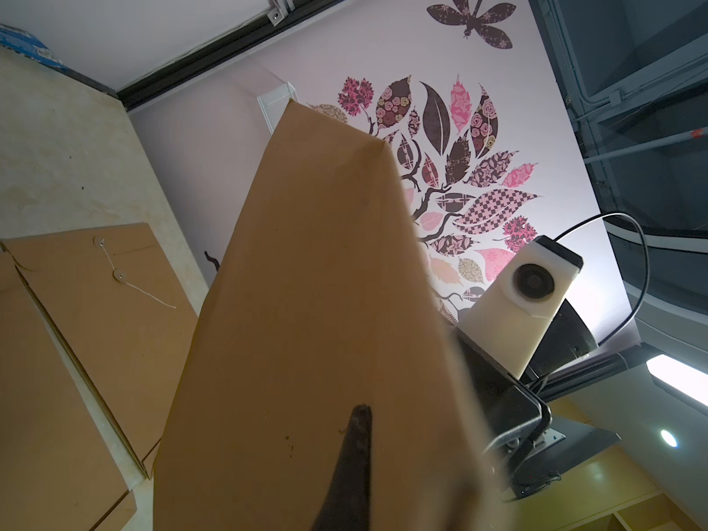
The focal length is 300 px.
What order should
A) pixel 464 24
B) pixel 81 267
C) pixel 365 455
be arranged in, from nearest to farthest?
pixel 365 455 → pixel 81 267 → pixel 464 24

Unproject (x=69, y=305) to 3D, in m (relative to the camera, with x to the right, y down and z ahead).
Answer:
(-0.373, 0.049, 0.413)

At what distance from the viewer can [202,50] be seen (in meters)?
0.682

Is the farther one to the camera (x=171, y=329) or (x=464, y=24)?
(x=464, y=24)

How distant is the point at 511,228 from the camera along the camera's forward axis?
708 millimetres

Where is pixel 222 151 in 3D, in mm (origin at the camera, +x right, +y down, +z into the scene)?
(-317, -259, 731)

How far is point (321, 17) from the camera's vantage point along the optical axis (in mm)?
675

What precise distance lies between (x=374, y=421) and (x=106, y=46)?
2.682ft

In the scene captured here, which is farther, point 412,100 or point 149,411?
point 412,100

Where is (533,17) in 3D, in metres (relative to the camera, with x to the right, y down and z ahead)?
(0.414, -0.534, 0.642)

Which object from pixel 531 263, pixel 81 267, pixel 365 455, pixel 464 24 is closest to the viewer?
pixel 365 455

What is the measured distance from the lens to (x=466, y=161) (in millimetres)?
695

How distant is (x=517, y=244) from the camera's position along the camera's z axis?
2.341 ft

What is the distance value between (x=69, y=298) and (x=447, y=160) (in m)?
0.723

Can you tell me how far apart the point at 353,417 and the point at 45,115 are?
2.241ft

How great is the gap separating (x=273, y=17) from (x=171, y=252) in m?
0.527

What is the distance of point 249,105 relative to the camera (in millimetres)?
710

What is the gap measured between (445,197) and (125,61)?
74.7 cm

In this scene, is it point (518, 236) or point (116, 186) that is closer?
point (116, 186)

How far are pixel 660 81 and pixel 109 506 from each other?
3.042 m

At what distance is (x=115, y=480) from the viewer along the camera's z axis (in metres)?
0.389

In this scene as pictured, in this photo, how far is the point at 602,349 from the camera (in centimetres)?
72.9

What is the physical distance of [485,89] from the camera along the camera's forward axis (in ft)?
2.198
